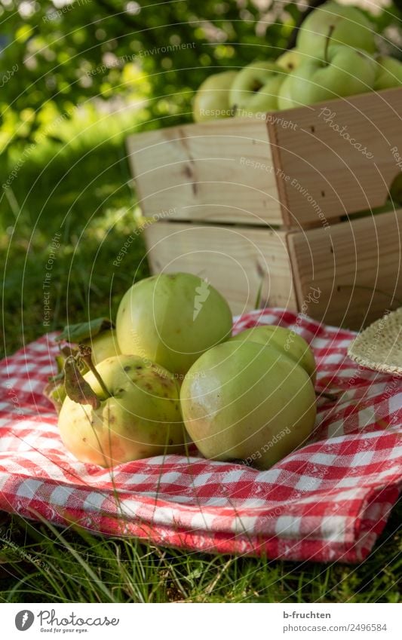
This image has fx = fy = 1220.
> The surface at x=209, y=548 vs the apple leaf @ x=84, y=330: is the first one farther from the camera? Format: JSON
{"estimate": false}
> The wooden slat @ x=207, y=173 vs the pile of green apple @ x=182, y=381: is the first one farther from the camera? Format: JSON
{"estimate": true}
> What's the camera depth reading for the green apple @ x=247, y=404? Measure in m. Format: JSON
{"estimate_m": 0.716}
